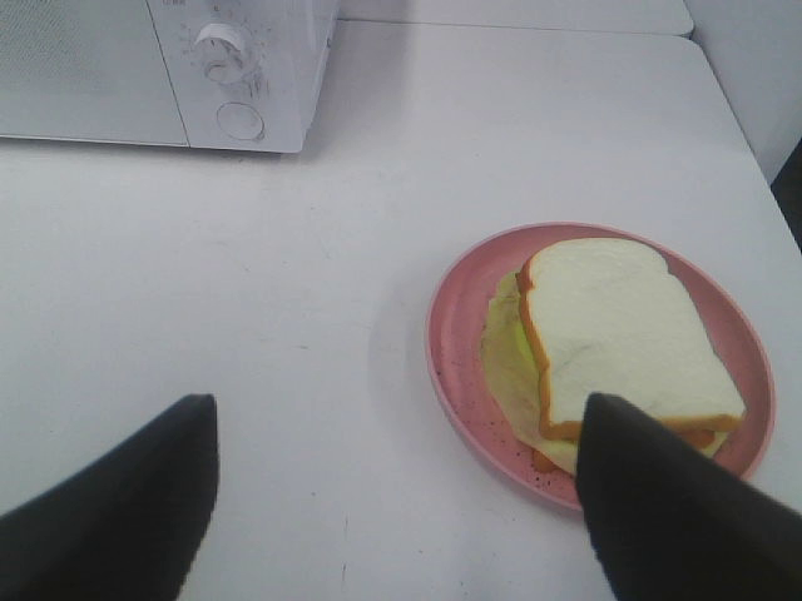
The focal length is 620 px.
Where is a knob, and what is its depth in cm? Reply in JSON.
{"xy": [223, 44], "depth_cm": 42.4}
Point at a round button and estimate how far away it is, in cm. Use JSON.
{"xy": [241, 122], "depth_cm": 49.4}
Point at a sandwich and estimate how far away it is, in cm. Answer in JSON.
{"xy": [594, 316], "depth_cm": 37.7}
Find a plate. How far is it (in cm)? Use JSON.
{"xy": [455, 322], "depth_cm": 41.9}
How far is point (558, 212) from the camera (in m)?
0.509
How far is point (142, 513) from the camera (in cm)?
8.6
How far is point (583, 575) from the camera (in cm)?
33.4
